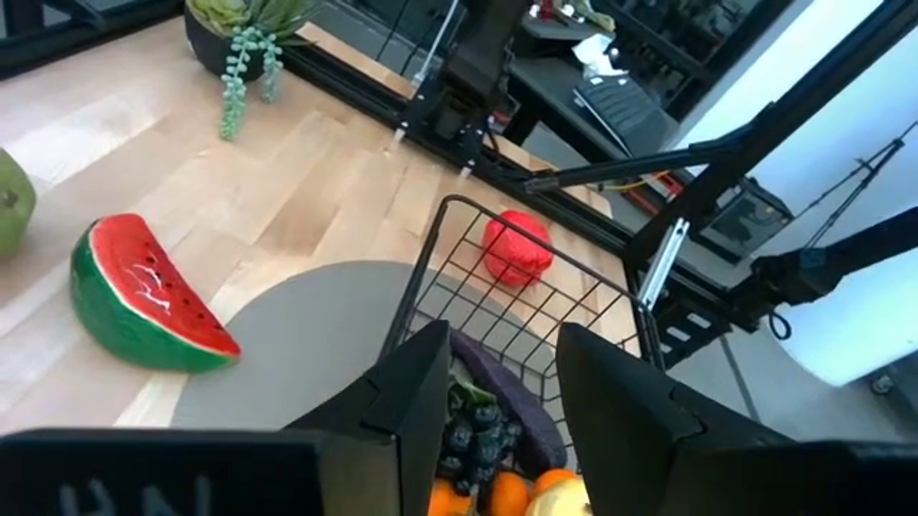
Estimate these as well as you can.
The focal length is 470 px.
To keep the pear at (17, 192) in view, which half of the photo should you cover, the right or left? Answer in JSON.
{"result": "right"}
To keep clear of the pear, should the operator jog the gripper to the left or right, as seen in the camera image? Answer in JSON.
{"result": "right"}
